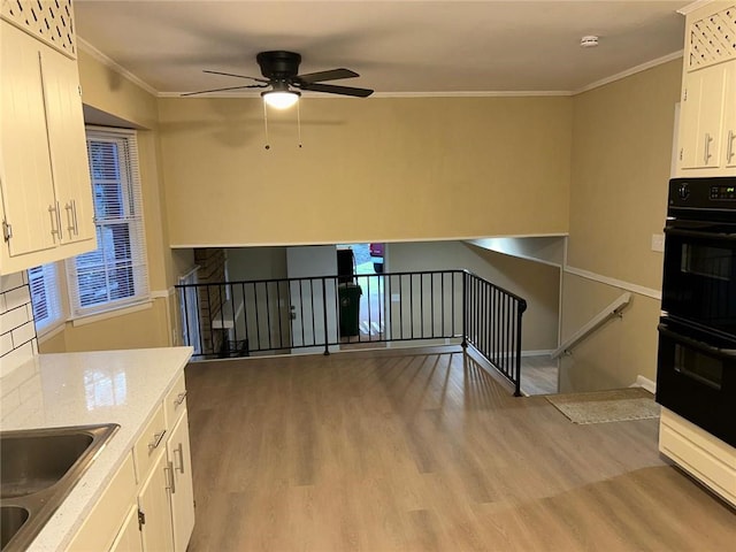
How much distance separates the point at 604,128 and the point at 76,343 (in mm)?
4932

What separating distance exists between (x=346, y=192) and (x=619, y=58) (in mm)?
2641

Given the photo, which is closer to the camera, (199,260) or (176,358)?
(176,358)

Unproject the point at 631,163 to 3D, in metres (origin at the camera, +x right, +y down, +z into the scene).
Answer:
(2.27, -0.96, 4.55)

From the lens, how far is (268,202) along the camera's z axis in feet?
17.3

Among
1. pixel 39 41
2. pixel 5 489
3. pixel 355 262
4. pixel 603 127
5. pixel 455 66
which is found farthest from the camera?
pixel 355 262

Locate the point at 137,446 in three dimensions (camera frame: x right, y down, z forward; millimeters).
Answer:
(-796, 590, 1825)

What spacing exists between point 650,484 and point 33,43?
3716 millimetres

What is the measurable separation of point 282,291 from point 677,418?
7688mm

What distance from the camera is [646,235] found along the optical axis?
438 cm

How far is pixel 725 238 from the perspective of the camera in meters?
2.53

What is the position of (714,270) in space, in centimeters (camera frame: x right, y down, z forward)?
(174, -3, 266)

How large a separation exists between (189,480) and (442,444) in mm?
1725

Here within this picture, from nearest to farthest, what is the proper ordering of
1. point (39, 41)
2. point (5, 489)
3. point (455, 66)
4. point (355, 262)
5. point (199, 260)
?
point (5, 489) < point (39, 41) < point (455, 66) < point (199, 260) < point (355, 262)

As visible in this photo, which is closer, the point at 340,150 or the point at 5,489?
the point at 5,489

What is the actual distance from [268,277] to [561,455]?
7.25 metres

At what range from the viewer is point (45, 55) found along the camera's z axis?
6.97 ft

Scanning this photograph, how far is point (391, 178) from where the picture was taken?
5398 millimetres

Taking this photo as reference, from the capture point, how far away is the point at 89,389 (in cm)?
213

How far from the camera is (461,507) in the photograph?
2.88 metres

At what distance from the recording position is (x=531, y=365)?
27.0ft

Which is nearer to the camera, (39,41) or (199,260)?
(39,41)

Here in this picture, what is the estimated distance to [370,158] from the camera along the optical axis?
17.5ft
